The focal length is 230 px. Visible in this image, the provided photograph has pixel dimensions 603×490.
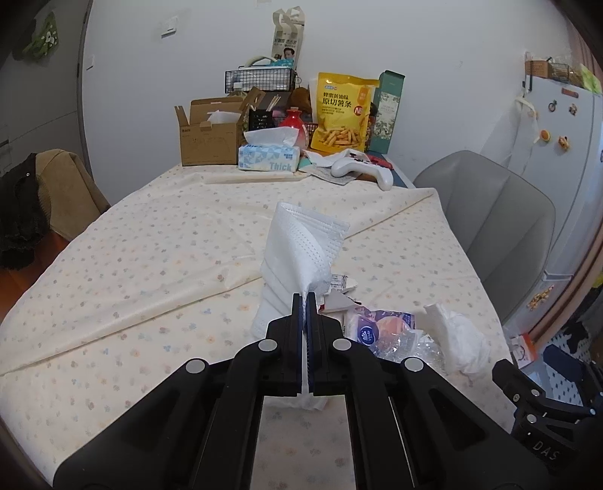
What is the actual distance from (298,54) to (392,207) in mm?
780

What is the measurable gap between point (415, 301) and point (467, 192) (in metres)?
0.51

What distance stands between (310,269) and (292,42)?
924mm

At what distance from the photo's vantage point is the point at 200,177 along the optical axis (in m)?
0.44

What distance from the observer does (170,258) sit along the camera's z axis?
0.27m

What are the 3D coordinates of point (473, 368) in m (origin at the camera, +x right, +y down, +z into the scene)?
(0.177, 0.130, 0.161)

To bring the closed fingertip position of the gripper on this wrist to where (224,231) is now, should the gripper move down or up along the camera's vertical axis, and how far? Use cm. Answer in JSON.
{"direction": "up", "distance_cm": 5.0}

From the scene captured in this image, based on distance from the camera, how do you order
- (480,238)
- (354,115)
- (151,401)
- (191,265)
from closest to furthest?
1. (151,401)
2. (191,265)
3. (480,238)
4. (354,115)

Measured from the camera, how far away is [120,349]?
0.516 feet

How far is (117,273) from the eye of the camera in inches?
9.19

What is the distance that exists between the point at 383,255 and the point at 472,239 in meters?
0.43

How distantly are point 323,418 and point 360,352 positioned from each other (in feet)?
0.41

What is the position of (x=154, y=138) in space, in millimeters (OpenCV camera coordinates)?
(-772, -543, 956)

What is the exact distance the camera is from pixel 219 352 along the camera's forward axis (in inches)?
7.19

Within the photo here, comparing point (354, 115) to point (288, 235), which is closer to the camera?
point (288, 235)

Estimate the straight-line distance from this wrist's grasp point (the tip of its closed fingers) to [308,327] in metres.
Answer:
0.04

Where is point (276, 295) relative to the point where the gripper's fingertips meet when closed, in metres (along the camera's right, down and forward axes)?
(-0.016, 0.002, 0.022)

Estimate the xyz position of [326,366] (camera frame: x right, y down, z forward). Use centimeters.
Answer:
(0.9, 4.3, 7.1)

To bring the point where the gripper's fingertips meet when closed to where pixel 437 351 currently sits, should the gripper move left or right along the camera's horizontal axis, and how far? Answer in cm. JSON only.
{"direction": "right", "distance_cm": 14.2}

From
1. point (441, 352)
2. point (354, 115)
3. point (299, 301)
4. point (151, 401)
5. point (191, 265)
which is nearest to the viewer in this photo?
point (151, 401)

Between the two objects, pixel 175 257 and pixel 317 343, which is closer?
pixel 317 343

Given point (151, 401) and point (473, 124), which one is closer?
point (151, 401)

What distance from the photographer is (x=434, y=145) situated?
876mm

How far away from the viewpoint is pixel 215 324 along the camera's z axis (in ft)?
0.68

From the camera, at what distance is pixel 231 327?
0.679 ft

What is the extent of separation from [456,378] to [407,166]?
3.220 feet

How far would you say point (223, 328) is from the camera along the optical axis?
0.20m
